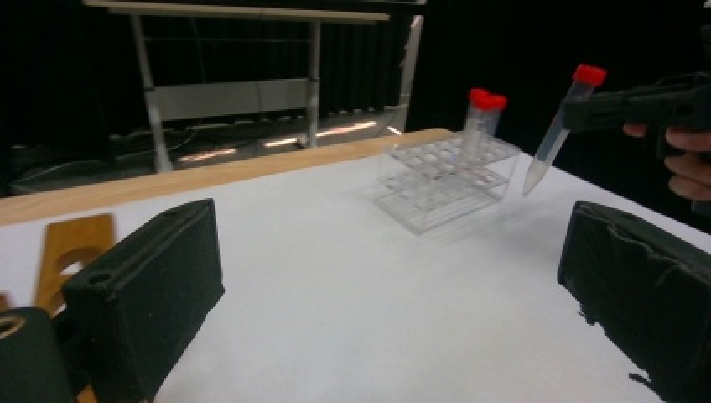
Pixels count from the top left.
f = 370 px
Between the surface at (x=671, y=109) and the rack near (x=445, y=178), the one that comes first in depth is the surface at (x=671, y=109).
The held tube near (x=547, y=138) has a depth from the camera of 12.9 inches.
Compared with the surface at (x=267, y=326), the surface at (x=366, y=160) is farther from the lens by 10.6 inches.
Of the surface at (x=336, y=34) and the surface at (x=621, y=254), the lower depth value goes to the surface at (x=621, y=254).
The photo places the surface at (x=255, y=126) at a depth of 88.5 inches.
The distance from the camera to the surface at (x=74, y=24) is 47.6 inches.
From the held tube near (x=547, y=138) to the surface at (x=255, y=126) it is 83.3 inches.
